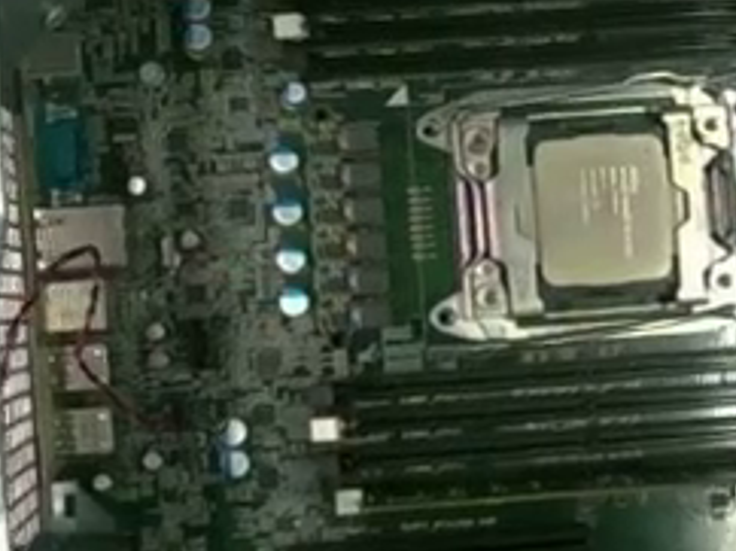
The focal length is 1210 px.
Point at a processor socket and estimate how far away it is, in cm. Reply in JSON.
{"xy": [597, 202], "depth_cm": 35.2}
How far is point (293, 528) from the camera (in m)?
0.354
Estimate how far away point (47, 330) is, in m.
0.329
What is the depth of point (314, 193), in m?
0.357
